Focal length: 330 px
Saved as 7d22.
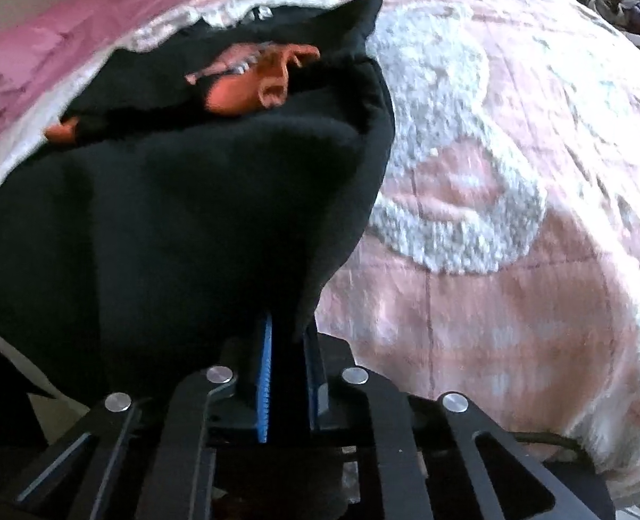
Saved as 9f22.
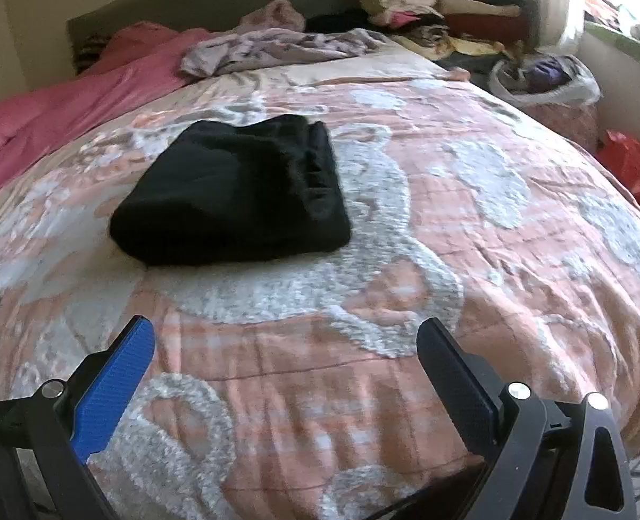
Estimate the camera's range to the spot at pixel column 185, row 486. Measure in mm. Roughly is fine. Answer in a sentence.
The spot at pixel column 185, row 486 sits about 147 mm away.
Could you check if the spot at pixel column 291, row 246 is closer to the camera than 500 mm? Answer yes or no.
yes
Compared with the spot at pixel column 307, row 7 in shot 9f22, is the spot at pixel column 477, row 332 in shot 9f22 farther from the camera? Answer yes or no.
no
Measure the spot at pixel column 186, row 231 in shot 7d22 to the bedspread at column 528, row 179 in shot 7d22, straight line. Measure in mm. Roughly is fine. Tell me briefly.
About 176 mm.
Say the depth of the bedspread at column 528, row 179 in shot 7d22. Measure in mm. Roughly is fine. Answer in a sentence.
It's 135 mm away.
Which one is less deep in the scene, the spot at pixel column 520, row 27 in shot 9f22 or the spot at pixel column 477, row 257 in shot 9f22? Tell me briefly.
Closer: the spot at pixel column 477, row 257 in shot 9f22
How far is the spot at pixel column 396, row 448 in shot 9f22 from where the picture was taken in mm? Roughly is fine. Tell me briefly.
Around 161 mm.
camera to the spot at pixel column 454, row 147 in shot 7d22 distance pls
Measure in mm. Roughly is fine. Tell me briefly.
About 156 mm.
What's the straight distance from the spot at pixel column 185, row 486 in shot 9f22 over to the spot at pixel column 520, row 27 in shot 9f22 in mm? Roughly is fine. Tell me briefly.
Around 2050 mm.
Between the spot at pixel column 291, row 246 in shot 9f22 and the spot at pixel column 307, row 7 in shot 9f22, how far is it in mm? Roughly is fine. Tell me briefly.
About 1977 mm apart.
